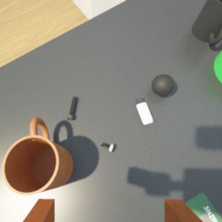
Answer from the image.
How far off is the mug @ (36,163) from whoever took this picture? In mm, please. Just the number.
282

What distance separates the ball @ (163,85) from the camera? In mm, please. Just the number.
298

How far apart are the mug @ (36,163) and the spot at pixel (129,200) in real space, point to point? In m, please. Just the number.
0.166

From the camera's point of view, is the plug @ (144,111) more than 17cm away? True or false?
true

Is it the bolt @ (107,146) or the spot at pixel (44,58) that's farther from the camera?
spot at pixel (44,58)

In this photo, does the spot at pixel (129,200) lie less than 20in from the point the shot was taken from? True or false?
true

